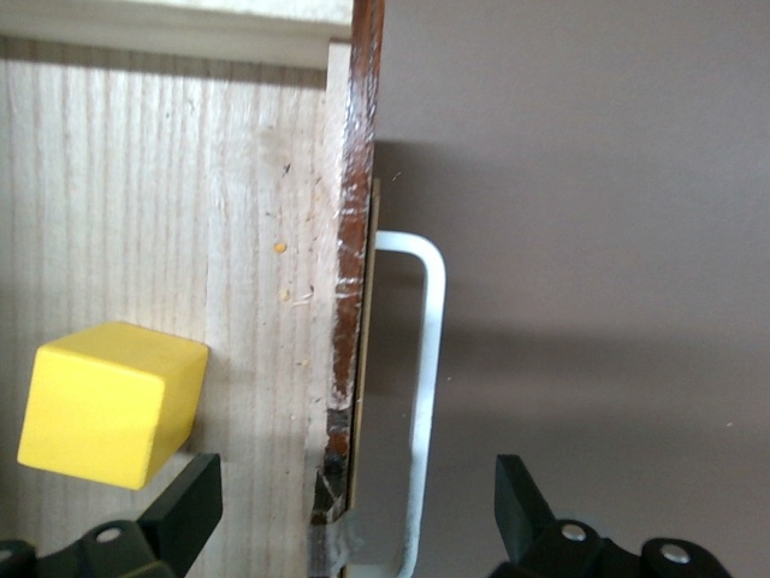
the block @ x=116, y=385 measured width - 7 cm
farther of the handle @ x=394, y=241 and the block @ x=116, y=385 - the handle
